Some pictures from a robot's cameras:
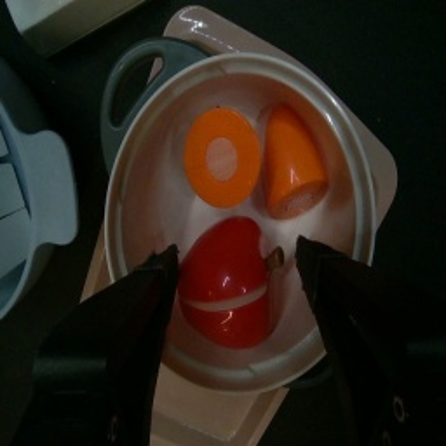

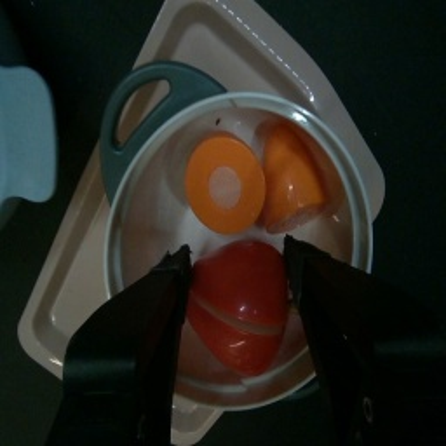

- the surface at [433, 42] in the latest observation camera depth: 0.148 m
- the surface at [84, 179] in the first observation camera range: 0.171 m
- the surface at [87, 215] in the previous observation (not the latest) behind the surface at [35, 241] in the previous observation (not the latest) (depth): 0.052 m
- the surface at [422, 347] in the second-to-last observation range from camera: 0.071 m
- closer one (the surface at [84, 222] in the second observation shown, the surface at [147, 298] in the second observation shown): the surface at [147, 298] in the second observation shown
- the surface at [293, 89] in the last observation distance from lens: 0.149 m
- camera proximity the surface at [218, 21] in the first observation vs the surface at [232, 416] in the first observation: the surface at [218, 21] in the first observation
